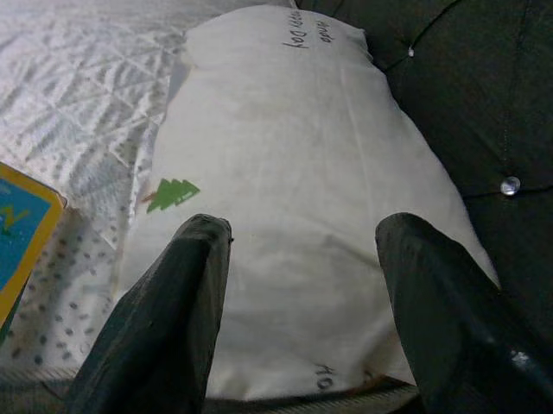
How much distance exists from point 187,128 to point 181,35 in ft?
1.827

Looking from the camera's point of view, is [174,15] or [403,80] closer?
[403,80]

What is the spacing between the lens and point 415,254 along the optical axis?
0.081 m

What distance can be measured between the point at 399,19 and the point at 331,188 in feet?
1.199

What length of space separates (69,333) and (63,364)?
0.029 m

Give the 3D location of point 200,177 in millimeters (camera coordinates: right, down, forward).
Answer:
(-69, -24, 313)

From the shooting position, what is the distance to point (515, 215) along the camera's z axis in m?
0.325

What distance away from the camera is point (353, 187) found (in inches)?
11.72

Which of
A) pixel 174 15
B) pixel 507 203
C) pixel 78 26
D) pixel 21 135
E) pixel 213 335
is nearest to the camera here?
pixel 213 335

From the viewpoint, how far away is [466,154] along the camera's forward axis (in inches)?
15.10

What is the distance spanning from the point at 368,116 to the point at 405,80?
180 mm

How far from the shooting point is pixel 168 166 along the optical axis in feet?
1.118

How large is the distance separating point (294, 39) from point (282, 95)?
140 millimetres

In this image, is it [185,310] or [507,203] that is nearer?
[185,310]

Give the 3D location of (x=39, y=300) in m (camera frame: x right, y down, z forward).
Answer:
(-0.239, 0.097, 0.350)

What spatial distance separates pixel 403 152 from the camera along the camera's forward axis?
34.2 centimetres

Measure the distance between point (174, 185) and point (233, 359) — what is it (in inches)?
6.37

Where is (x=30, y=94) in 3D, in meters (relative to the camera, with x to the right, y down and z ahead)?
(-0.403, -0.179, 0.570)

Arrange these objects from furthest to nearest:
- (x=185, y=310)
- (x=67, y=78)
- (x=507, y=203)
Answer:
(x=67, y=78) → (x=507, y=203) → (x=185, y=310)

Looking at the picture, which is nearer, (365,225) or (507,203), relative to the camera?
(365,225)

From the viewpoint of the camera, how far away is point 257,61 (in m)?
0.417

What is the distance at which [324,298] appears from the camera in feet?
0.916

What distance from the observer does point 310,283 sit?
0.907 feet
